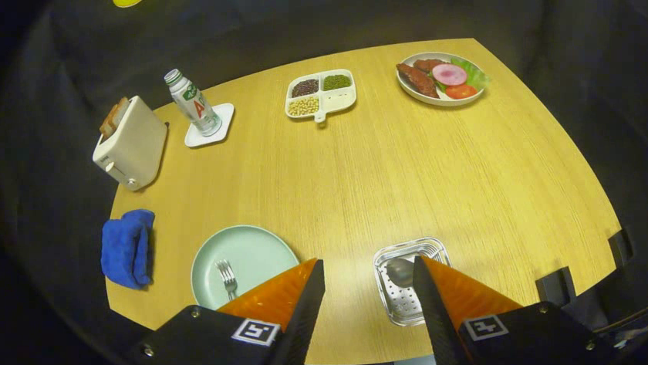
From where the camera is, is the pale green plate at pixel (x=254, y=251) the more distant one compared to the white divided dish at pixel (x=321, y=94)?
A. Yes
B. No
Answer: B. No
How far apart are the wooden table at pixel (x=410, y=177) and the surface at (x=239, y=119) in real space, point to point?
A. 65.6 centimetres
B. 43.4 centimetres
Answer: B. 43.4 centimetres
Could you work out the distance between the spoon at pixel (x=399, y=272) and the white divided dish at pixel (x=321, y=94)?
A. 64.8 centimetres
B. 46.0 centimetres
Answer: B. 46.0 centimetres
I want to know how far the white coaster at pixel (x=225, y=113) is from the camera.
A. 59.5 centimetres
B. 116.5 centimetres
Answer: A. 59.5 centimetres
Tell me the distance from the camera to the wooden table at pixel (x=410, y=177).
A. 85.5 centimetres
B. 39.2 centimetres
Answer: B. 39.2 centimetres
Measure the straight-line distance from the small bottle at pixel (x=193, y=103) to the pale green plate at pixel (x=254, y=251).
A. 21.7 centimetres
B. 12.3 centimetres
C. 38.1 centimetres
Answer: C. 38.1 centimetres
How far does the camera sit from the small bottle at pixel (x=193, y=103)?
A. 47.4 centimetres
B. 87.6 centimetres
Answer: A. 47.4 centimetres
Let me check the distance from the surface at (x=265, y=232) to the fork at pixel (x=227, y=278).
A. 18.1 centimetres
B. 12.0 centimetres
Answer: B. 12.0 centimetres
